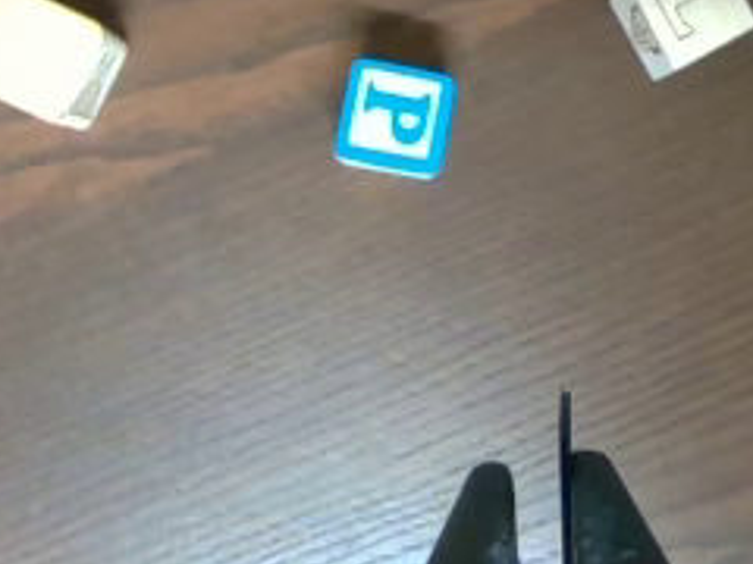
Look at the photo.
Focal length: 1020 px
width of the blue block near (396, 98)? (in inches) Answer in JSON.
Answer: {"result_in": 1.2}
